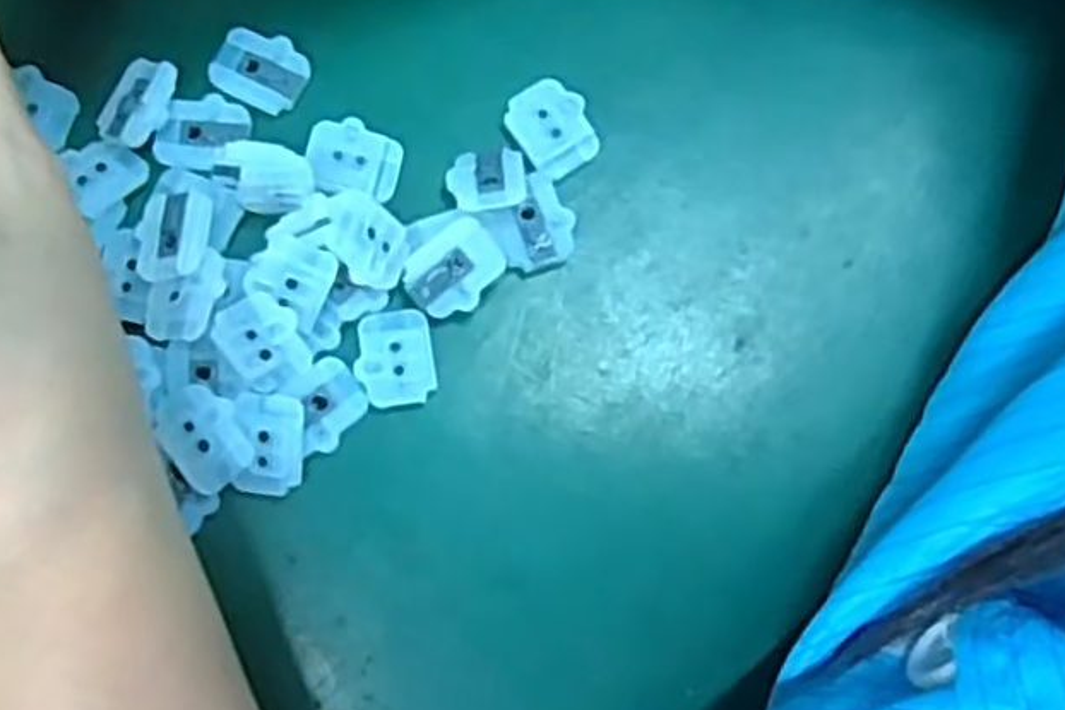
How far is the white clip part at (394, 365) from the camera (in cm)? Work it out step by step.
Endpoints: (394, 311), (394, 408)
True size ≈ 2.1 cm
Size in pixels = 408 - 311 = 97 px
Focal length ≈ 1120 px
Distance from the camera = focal length · true size / size in pixels = 1120 · 2.1 / 97 = 24.2 cm
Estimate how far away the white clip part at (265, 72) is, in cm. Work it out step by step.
Endpoints: (219, 48), (304, 90)
True size ≈ 2.2 cm
Size in pixels = √((304 - 219)² + (90 - 48)²) = 95 px
Distance from the camera = focal length · true size / size in pixels = 1120 · 2.2 / 95 = 25.9 cm
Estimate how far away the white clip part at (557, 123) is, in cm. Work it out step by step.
Endpoints: (523, 89), (579, 169)
True size ≈ 2.2 cm
Size in pixels = √((579 - 523)² + (169 - 89)²) = 98 px
Distance from the camera = focal length · true size / size in pixels = 1120 · 2.2 / 98 = 25.1 cm
